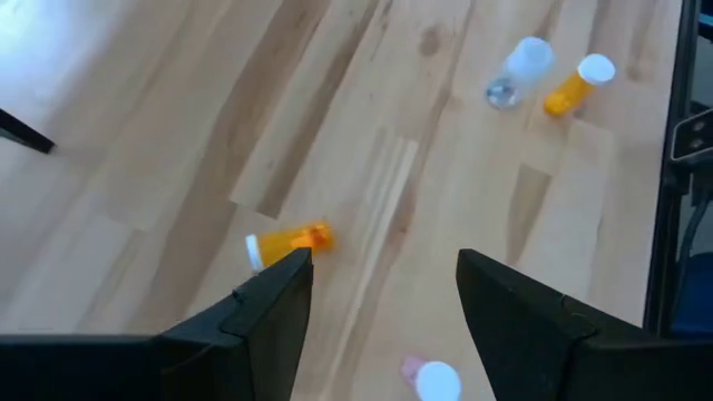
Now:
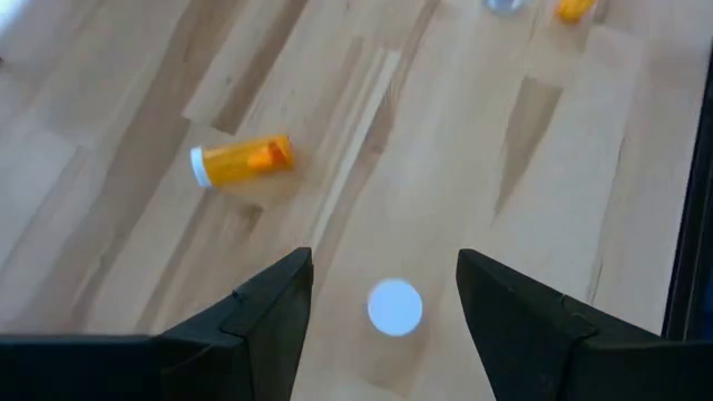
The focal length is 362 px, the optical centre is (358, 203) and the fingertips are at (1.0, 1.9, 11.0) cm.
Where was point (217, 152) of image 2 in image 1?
[267, 237]
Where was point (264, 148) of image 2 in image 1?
[309, 235]
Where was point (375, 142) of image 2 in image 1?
[401, 223]
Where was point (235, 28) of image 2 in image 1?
[273, 116]
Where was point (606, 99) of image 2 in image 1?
[586, 186]
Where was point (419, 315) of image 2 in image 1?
[458, 391]
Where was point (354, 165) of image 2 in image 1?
[384, 245]
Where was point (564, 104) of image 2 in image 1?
[552, 189]
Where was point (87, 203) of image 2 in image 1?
[145, 283]
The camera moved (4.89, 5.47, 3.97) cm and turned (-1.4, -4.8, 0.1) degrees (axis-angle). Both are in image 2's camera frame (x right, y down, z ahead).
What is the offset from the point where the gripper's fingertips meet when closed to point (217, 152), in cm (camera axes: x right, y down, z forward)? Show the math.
Match in image 1: (267, 237)
Lens distortion: small
Without the rotation = (267, 237) rotated by (1.4, 4.8, -0.1) degrees = (299, 228)
Disparity in x = 299 - 217 = 82 px
Pixels from centre = 299 - 358 = -59 px
Depth = (focal length × move right - pixels from centre × move ahead) / disparity = (362 × 4.89 - (-59) × 3.97) / 82 = (1770.18 - (-234.23)) / 82 = 2004.41 / 82 = 24.4 cm
Right of the camera = (x - centre x) × depth / focal length = (217 - 358) × 24.4 / 362 = -9.5 cm
Down from the camera = (y - centre y) × depth / focal length = (152 - 203) × 24.4 / 362 = -3.4 cm
From the fingertips = (right, down, depth) - fingertips = (-9.5, -3.4, 24.4) - (1.0, 1.9, 11.0) = (-10.5, -5.3, 13.4) cm
Between the fingers? no
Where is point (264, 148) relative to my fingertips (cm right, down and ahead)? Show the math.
Match in image 1: (309, 235)
Lens distortion: small
Without the rotation = (309, 235) rotated by (1.4, 4.8, -0.1) degrees = (340, 226)
Disparity in y = 226 - 148 = 78 px
Pixels from centre = 226 - 203 = 23 px
Depth = (focal length × move down - pixels from centre × move ahead) / disparity = (362 × 5.47 - 23 × 3.97) / 78 = (1980.14 - 91.31) / 78 = 1888.83 / 78 = 24.2 cm
Right of the camera = (x - centre x) × depth / focal length = (264 - 358) × 24.2 / 362 = -6.3 cm
Down from the camera = (y - centre y) × depth / focal length = (148 - 203) × 24.2 / 362 = -3.7 cm
From the fingertips = (right, down, depth) - fingertips = (-6.3, -3.7, 24.2) - (1.0, 1.9, 11.0) = (-7.3, -5.6, 13.2) cm
Between the fingers? no
